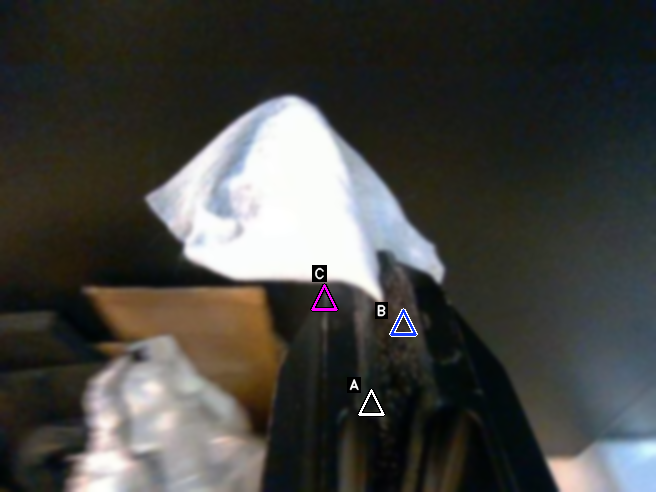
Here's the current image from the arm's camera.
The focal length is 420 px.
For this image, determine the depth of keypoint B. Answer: 7.1 cm.
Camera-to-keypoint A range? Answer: 6.3 cm.
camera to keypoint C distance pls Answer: 7.6 cm.
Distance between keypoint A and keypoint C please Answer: 2.1 cm.
